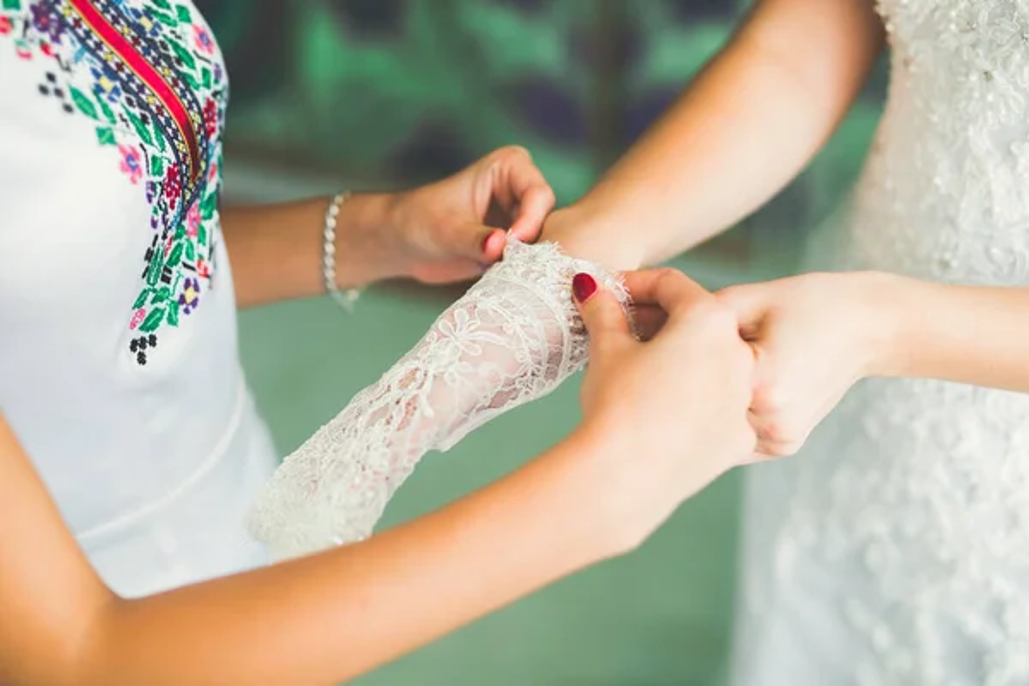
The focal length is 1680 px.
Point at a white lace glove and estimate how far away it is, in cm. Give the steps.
Position in the image: (433, 400)
Edges: (264, 541), (594, 266)
Apparent span = √((594 − 264)² + (541 − 266)²) = 430 px
True span ≈ 19.5 cm
Depth = focal length × true span ÷ apparent span = 1680 × 19.5 ÷ 430 = 76.2 cm
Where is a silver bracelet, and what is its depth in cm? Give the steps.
Position in the image: (331, 256)
Edges: (333, 196), (340, 306)
Apparent span = √((340 − 333)² + (306 − 196)²) = 110 px
True span ≈ 6.6 cm
Depth = focal length × true span ÷ apparent span = 1680 × 6.6 ÷ 110 = 100.8 cm
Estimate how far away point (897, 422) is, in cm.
91.0
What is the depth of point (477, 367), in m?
0.770
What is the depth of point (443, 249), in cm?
92.4
